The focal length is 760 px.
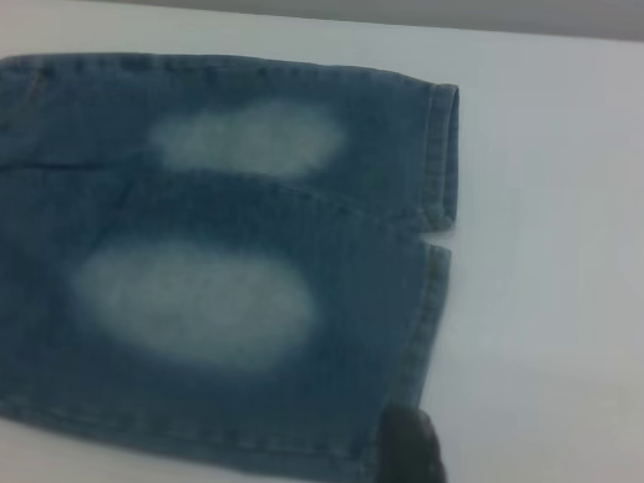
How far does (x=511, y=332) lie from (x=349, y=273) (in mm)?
115

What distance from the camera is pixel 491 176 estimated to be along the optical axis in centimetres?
61.3

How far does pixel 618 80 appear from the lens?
0.69 meters

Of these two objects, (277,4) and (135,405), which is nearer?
(135,405)

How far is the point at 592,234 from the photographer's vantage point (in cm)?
56.8

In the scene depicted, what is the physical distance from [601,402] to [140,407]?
28.7 cm

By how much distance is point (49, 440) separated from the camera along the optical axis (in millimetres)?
472

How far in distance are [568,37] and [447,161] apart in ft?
0.72

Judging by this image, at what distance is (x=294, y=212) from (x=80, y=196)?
0.17 m

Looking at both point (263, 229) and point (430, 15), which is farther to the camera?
point (430, 15)

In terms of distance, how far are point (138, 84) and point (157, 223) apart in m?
0.18

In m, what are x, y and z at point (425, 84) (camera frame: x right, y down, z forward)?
(0.091, -0.139, 0.675)

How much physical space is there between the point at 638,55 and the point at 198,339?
0.48 m

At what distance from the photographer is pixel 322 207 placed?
1.850 feet

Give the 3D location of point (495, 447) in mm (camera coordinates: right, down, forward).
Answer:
(104, 124, 460)

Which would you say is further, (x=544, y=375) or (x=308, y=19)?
(x=308, y=19)

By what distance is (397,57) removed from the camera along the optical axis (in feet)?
2.38

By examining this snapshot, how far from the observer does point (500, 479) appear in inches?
17.59

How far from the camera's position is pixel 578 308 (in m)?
0.53

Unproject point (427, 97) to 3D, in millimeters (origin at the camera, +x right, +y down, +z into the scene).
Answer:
(91, -124, 663)

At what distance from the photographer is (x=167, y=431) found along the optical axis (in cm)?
46.5
